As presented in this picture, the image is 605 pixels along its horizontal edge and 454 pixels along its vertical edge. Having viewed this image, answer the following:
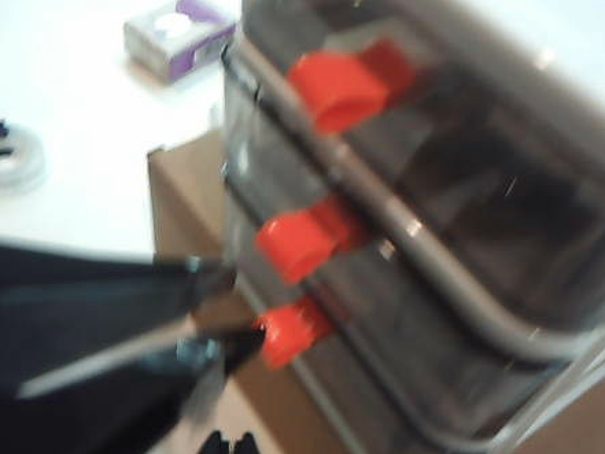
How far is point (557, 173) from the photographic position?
0.359ft

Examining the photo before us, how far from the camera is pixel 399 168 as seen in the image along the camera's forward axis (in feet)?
0.464

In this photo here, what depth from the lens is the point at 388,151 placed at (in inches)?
5.61

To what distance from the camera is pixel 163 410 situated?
14.0 cm

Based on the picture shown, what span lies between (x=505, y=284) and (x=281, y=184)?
8.0 cm

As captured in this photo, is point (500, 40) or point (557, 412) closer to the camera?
point (500, 40)

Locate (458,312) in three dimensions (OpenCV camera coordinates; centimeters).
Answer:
(3.4, 1.9, 13.7)

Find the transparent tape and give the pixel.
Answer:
[0, 163]

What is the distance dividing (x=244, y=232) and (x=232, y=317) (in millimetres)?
68

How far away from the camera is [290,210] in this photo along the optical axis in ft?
0.623

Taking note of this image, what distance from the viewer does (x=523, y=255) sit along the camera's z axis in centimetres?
12.3

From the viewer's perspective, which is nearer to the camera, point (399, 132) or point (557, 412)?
point (399, 132)

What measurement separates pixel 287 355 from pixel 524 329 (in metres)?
0.093

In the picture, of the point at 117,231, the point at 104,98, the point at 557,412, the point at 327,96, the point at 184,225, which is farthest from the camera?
the point at 104,98

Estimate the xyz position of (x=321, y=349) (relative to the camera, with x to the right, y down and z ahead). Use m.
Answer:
(0.006, 0.041, 0.210)

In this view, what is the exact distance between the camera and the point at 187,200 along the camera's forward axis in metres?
0.277

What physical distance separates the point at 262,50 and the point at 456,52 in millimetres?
70

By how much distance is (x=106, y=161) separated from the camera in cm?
41.3
